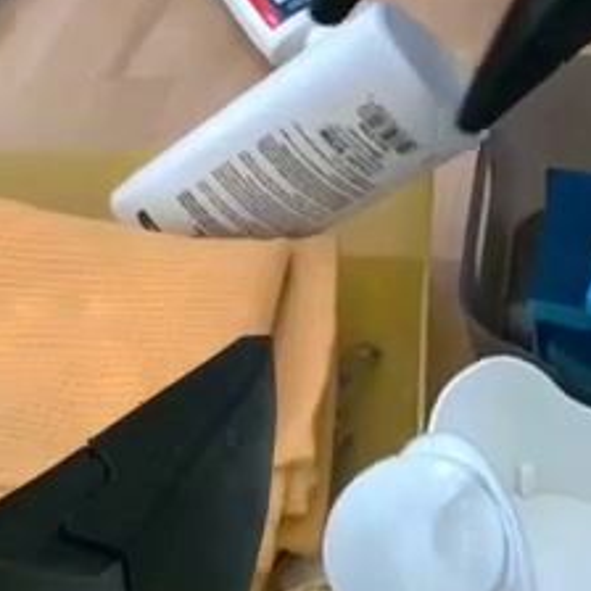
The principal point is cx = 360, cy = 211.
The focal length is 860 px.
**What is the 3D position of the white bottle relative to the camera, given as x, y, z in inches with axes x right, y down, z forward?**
[-0.9, -1.1, 11.2]

